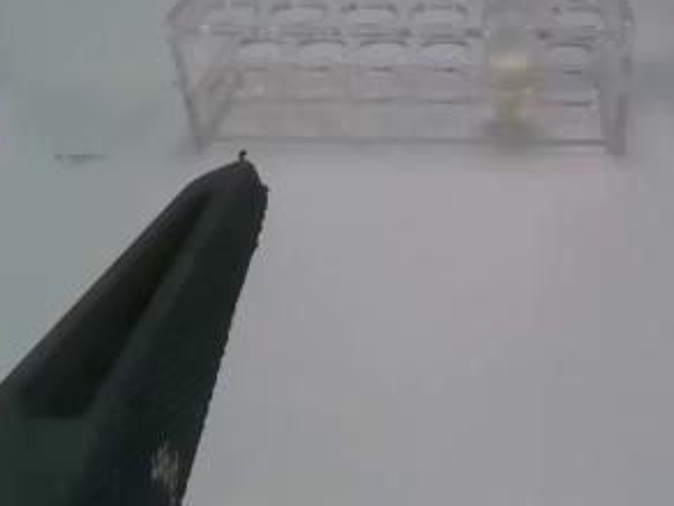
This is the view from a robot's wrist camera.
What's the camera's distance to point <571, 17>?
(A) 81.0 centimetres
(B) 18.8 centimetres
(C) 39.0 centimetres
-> (C) 39.0 centimetres
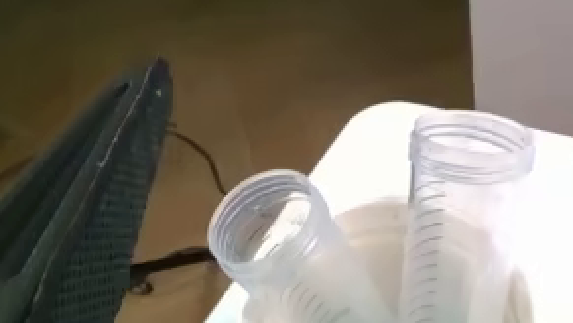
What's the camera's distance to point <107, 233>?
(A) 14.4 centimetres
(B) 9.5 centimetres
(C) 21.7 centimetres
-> (B) 9.5 centimetres
